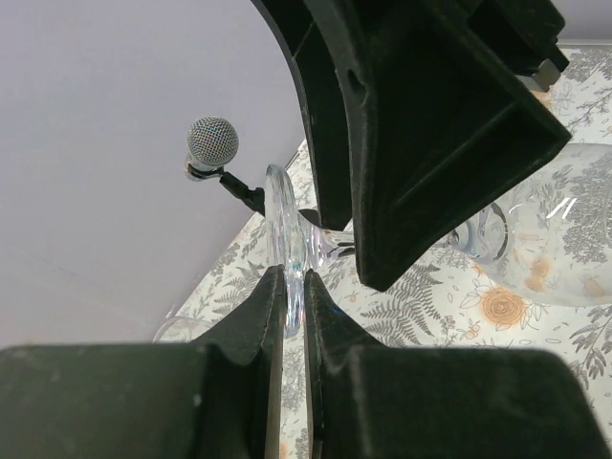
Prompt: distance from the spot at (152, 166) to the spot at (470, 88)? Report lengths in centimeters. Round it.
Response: 60 centimeters

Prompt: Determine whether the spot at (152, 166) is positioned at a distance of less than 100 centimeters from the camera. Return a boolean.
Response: True

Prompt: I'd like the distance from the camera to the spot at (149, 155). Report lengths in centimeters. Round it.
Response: 62 centimeters

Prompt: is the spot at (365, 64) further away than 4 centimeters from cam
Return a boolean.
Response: True

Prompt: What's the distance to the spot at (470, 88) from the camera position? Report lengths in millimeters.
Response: 108 millimeters

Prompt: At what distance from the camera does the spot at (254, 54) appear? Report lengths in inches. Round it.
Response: 26 inches

